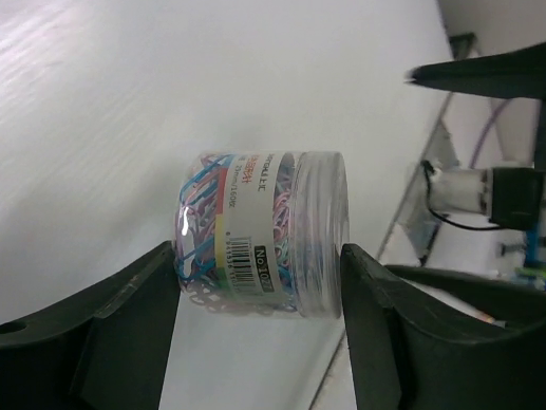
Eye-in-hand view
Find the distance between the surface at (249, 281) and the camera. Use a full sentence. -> Looking through the camera, the surface at (249, 281) is about 13.0 cm away.
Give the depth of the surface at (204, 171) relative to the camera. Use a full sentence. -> Along the camera's viewing axis, the surface at (204, 171) is 14.2 cm out.
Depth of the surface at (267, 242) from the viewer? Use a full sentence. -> Judging by eye, the surface at (267, 242) is 12.7 cm from the camera.
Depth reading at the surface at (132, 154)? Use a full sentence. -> In camera coordinates, the surface at (132, 154) has a depth of 27.2 cm.
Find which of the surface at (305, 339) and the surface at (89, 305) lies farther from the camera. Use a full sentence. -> Given the surface at (305, 339) and the surface at (89, 305), the farther one from the lens is the surface at (305, 339).
